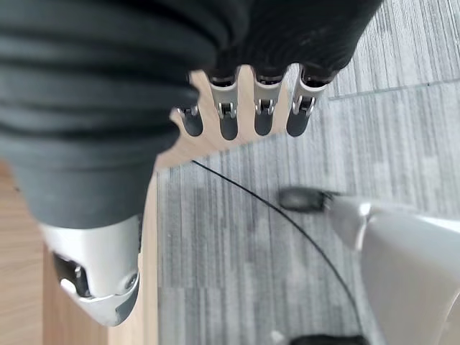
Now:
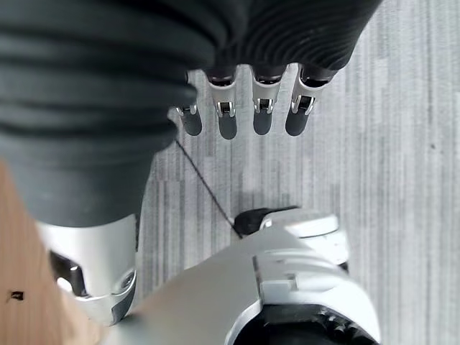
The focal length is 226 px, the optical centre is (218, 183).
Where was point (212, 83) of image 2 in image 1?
on the gripper
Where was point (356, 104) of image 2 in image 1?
[407, 205]
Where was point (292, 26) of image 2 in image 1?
on the gripper
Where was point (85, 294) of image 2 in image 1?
on the gripper
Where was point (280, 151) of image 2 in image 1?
[326, 256]
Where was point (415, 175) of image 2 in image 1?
out of view
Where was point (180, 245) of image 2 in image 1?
out of view
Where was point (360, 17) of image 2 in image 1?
on the gripper
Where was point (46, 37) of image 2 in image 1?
on the gripper
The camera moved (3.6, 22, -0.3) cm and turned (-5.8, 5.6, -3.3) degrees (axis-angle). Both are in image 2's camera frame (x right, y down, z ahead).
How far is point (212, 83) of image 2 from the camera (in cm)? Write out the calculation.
Same point in image 1: it moves with the camera, so can't triangulate
Depth by eye ≈ 14.7 cm
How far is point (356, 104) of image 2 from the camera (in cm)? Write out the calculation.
Same point in image 1: (407, 205)
Lens distortion: small
Corrected for the turn = (407, 205) rotated by (5.8, -5.6, 3.3) degrees = (370, 191)
Parallax in y = 191 - 104 = 87 px
Pixels from centre = 191 - 183 = 8 px
Depth = (focal length · move down - pixels from centre · move ahead) / parallax = (226 · 22 - 8 · (-0.3)) / 87 = (4972 - (-2.4)) / 87 = 4974.4 / 87 = 57.2 cm
